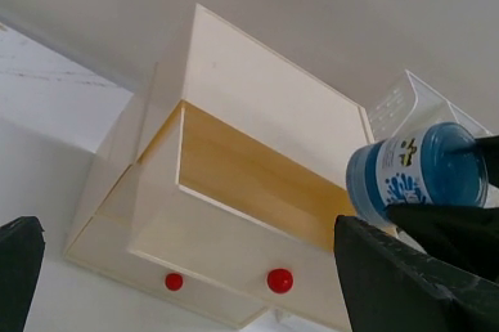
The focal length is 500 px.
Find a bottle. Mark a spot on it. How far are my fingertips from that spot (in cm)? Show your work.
Where the fingertips would meet: pixel (184, 226), depth ≈ 14.9 cm
Bottle: pixel (430, 165), depth ≈ 30.8 cm
Forward = object depth - fingertip depth = 30.8 - 14.9 = 15.9 cm
Right of the fingertips ≈ 14.4 cm
Down from the fingertips ≈ -2.0 cm
Total distance = sqrt(forward^2 + right^2 + down^2) = sqrt(15.9^2 + 14.4^2 + (-2.0)^2) = 21.5 cm
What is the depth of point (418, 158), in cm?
31.1
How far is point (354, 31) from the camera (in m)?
0.710
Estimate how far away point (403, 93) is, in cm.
64.6
